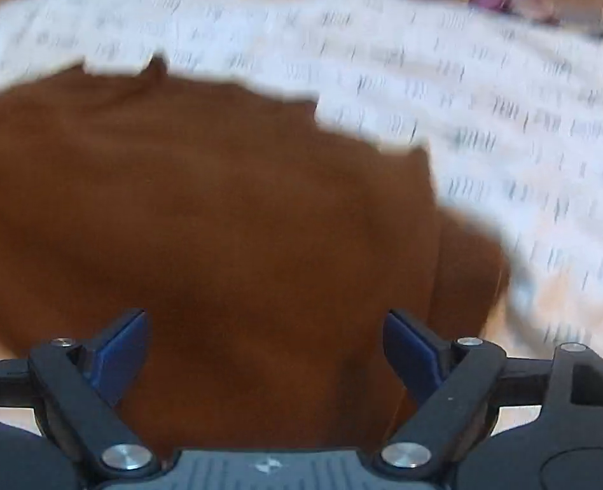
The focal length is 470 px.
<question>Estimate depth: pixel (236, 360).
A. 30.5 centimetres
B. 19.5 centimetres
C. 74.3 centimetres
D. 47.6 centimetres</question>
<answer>B</answer>
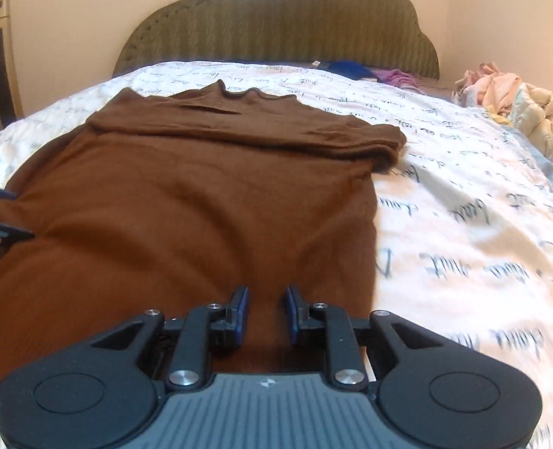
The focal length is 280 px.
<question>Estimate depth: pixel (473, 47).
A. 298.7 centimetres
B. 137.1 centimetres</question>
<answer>B</answer>
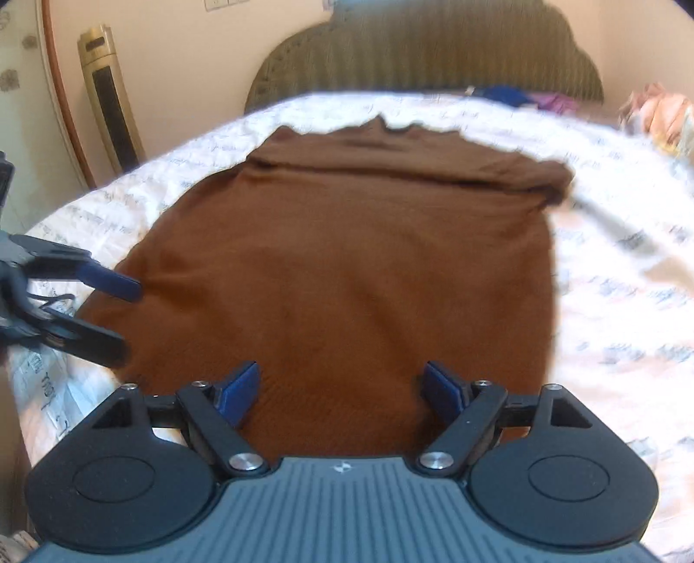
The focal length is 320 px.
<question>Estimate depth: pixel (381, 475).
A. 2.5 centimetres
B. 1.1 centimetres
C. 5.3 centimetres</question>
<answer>C</answer>
